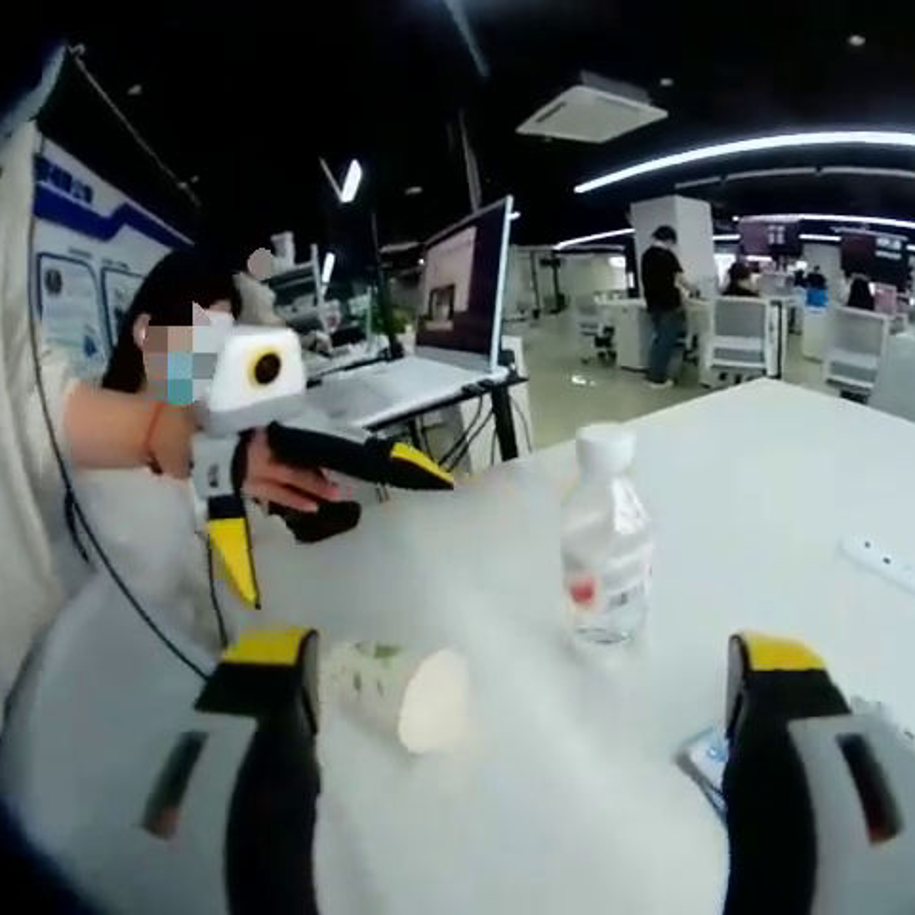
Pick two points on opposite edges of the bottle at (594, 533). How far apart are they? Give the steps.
Physical size ≈ 5.5 cm
Opposite edges: (561, 533), (652, 533)
Apparent size = 652 − 561 = 91 px
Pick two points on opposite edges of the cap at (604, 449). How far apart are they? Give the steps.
Physical size ≈ 3.1 cm
Opposite edges: (576, 449), (633, 449)
Apparent size = 633 − 576 = 57 px
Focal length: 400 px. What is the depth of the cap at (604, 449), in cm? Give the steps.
Distance = focal length × physical size ÷ apparent size = 400 × 3.1 ÷ 57 = 21.8 cm
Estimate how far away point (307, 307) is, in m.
4.195
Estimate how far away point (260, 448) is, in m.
0.245
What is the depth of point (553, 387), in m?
3.846
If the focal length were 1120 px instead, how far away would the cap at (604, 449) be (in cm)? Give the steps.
Distance = focal length × physical size ÷ apparent size = 1120 × 3.1 ÷ 57 = 60.9 cm
